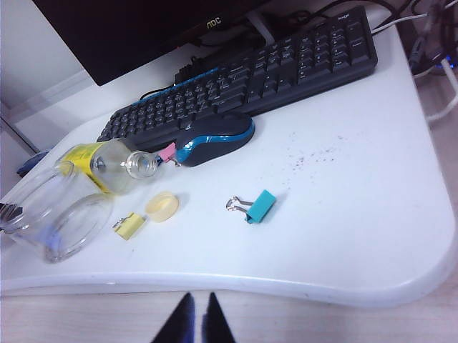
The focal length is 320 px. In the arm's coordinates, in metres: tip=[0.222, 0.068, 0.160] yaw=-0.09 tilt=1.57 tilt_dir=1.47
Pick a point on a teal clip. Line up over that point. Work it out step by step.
Teal clip: pixel (260, 207)
Going straight down, the gripper lands: below the picture
Offset right in the picture: about -0.007 m
Offset up in the picture: about 0.135 m
Picture right, in the arm's axes = (cos(yaw), sin(yaw)) = (cos(-0.09), sin(-0.09)) = (0.996, -0.090)
Picture up, in the arm's axes = (-sin(yaw), cos(yaw)) = (0.090, 0.996)
Move = offset right * picture right + offset up * picture up = -0.007 * (0.996, -0.090) + 0.135 * (0.090, 0.996) = (0.005, 0.135) m
Goal = tip + move = (0.222, 0.068) + (0.005, 0.135) = (0.227, 0.203) m
Distance to move = sqrt(0.005^2 + 0.135^2) = 0.135 m
Lined up before the move (within 0.02 m)? 0.135 >= 0.02, so no
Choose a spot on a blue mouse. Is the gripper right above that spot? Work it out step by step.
Blue mouse: pixel (212, 137)
Going straight down, the gripper lands: below the picture
Offset right in the picture: about -0.046 m
Offset up in the picture: about 0.250 m
Picture right, in the arm's axes = (cos(yaw), sin(yaw)) = (cos(-0.09), sin(-0.09)) = (0.996, -0.090)
Picture up, in the arm's axes = (-sin(yaw), cos(yaw)) = (0.090, 0.996)
Move = offset right * picture right + offset up * picture up = -0.046 * (0.996, -0.090) + 0.250 * (0.090, 0.996) = (-0.023, 0.253) m
Goal = tip + move = (0.222, 0.068) + (-0.023, 0.253) = (0.199, 0.321) m
Distance to move = sqrt((-0.023)^2 + 0.253^2) = 0.254 m
Lined up (within 0.02 m)? 0.254 >= 0.02, so no
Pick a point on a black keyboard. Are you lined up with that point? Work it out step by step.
Black keyboard: pixel (317, 60)
Going straight down, the gripper lands: below the picture
Offset right in the picture: about 0.087 m
Offset up in the picture: about 0.316 m
Picture right, in the arm's axes = (cos(yaw), sin(yaw)) = (cos(-0.09), sin(-0.09)) = (0.996, -0.090)
Picture up, in the arm's axes = (-sin(yaw), cos(yaw)) = (0.090, 0.996)
Move = offset right * picture right + offset up * picture up = 0.087 * (0.996, -0.090) + 0.316 * (0.090, 0.996) = (0.115, 0.307) m
Goal = tip + move = (0.222, 0.068) + (0.115, 0.307) = (0.337, 0.375) m
Distance to move = sqrt(0.115^2 + 0.307^2) = 0.328 m
Lined up (within 0.02 m)? 0.328 >= 0.02, so no
